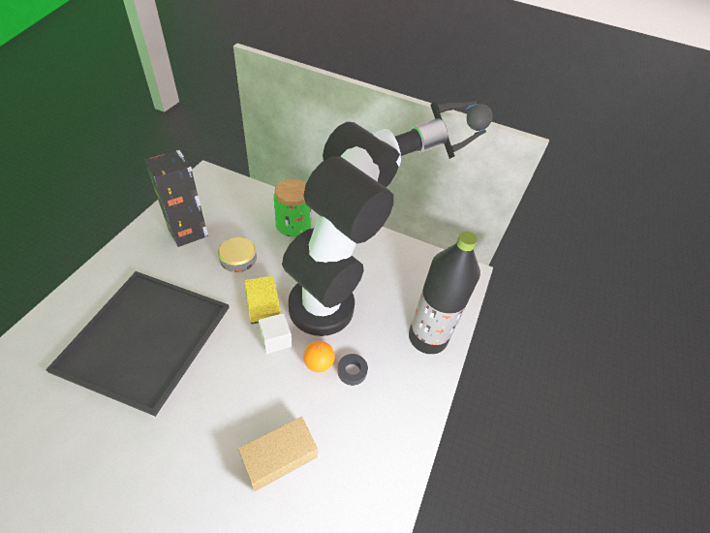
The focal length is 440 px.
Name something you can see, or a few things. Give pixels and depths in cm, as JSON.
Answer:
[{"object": "jar", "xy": [291, 207], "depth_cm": 103.2}, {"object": "sponge", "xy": [262, 298], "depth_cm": 94.9}, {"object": "ball", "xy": [478, 117], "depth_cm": 96.1}, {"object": "can", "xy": [237, 254], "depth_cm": 101.6}]

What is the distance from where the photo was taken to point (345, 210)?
73.1cm

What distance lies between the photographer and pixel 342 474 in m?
0.765

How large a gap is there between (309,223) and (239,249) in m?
0.185

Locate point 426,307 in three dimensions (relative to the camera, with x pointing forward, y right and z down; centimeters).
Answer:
(83.1, 13.5, 7.7)

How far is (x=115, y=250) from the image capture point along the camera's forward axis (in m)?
1.040

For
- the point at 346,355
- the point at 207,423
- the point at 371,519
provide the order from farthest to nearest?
the point at 346,355 → the point at 207,423 → the point at 371,519

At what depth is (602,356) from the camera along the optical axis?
1.787m

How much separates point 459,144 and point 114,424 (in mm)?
868

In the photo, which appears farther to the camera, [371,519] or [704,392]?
[704,392]

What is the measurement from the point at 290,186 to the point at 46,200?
5.422 feet

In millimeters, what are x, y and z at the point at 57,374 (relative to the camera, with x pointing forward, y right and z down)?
(829, -549, 200)

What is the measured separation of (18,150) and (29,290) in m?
0.960

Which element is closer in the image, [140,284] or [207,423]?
[207,423]

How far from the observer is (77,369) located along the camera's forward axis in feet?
2.776

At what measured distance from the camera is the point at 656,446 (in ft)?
5.127

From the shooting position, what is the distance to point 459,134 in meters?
1.136

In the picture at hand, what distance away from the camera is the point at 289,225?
1074 millimetres
